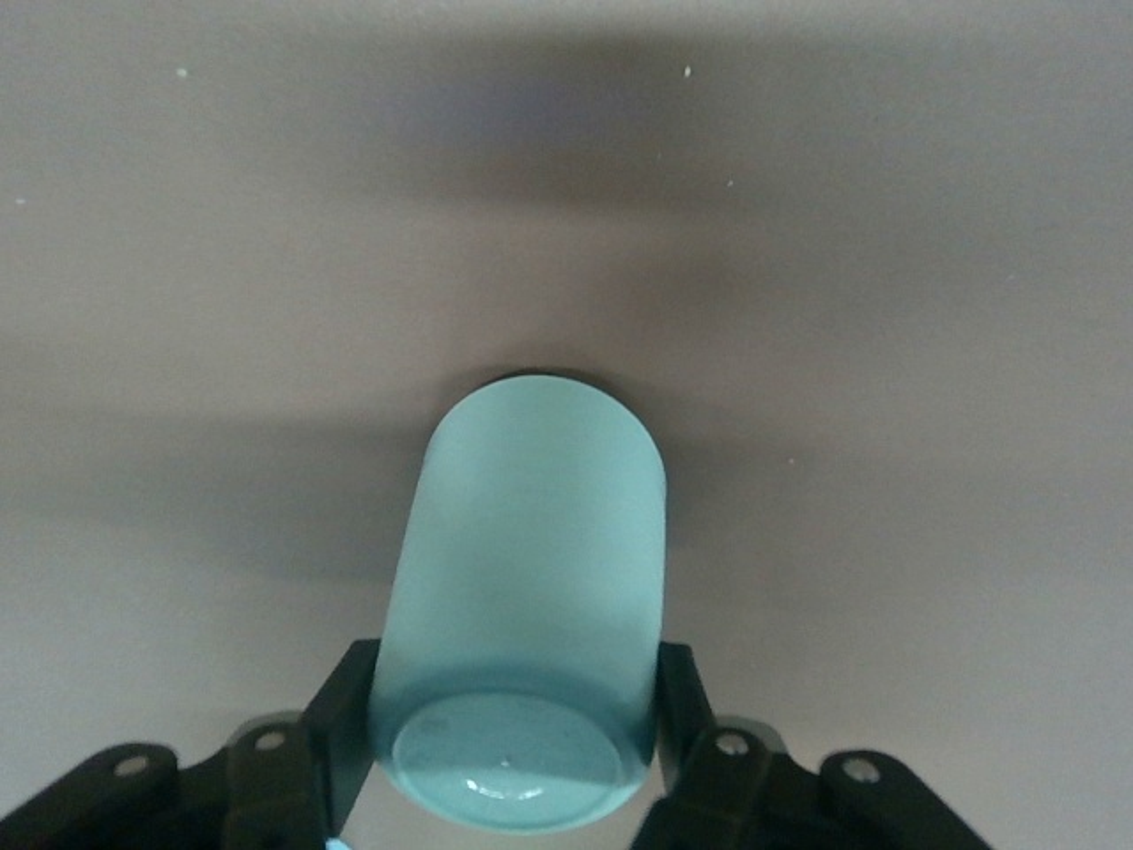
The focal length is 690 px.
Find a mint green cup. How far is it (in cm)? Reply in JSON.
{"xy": [514, 695], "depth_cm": 11.4}
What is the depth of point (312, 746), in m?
0.117
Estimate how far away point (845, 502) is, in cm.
20.0
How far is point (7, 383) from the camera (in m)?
0.197
